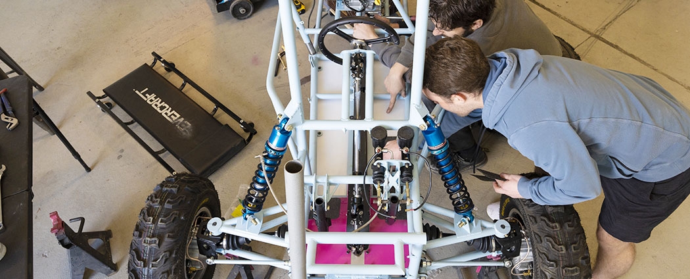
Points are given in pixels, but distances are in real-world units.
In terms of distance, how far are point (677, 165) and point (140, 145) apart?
9.80 ft

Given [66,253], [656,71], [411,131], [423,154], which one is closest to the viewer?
[411,131]

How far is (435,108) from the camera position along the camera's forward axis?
211 centimetres

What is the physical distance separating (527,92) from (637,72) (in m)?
2.48

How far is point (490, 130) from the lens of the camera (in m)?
2.92

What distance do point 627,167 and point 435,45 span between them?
839mm

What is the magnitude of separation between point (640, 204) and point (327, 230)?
1.31 m

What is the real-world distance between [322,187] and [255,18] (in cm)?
214

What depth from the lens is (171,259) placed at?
5.97ft

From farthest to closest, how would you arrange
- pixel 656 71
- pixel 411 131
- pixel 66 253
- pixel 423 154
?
pixel 656 71 > pixel 66 253 > pixel 423 154 > pixel 411 131

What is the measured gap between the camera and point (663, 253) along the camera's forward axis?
2.48 m

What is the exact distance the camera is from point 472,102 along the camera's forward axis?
1556mm

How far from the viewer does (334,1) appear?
127 inches

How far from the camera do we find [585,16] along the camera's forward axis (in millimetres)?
3613

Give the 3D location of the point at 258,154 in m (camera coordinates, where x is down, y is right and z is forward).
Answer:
(0.10, -0.57, 2.90)

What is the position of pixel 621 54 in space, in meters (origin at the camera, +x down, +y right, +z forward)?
(-0.65, 2.13, 3.35)

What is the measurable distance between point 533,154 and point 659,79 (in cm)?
249

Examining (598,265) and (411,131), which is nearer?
(411,131)

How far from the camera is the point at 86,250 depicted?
2326 millimetres

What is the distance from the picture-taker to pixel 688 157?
1561 mm

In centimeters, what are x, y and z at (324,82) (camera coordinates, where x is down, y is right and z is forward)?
(-32, -12, 245)

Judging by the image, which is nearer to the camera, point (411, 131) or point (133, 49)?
point (411, 131)

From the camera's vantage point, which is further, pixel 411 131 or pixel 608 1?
pixel 608 1
